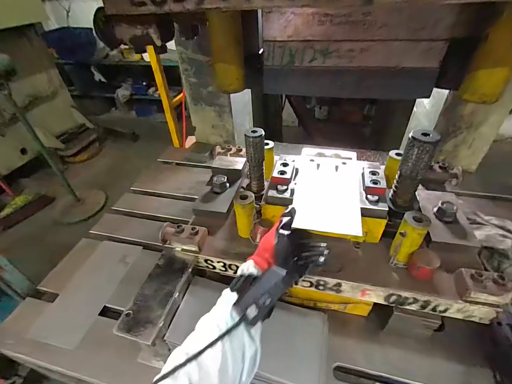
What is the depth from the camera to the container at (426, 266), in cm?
44.9
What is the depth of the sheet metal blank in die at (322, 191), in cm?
52.6
